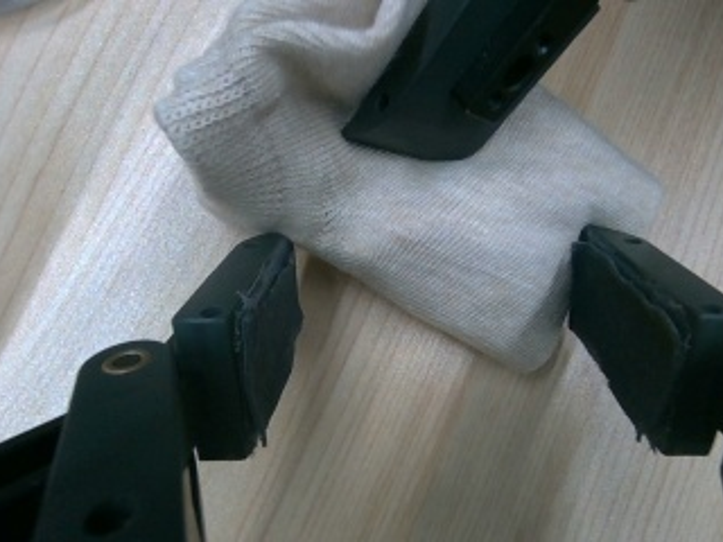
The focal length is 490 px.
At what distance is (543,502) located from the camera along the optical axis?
0.102 meters

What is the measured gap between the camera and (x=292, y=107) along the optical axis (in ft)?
0.254

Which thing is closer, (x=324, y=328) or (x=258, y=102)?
(x=258, y=102)

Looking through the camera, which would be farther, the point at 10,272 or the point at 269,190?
the point at 10,272

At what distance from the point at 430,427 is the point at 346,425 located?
18mm

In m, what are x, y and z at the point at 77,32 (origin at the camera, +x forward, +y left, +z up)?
(0.118, 0.065, 0.055)

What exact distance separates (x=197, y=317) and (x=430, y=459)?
6.3cm

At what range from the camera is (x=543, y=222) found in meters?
0.088

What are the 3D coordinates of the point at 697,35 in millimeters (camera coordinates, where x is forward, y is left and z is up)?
(116, -84, 59)

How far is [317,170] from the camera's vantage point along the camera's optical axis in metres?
0.084

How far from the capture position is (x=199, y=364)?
0.212 ft

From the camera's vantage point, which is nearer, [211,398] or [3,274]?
[211,398]

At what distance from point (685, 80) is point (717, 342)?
87 mm

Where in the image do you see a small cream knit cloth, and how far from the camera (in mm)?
(453, 238), 87 mm

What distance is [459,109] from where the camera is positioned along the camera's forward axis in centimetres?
7.9

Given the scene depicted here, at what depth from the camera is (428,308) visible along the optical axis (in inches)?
3.65

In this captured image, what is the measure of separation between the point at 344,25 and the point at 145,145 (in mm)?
59

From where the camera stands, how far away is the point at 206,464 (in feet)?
0.342
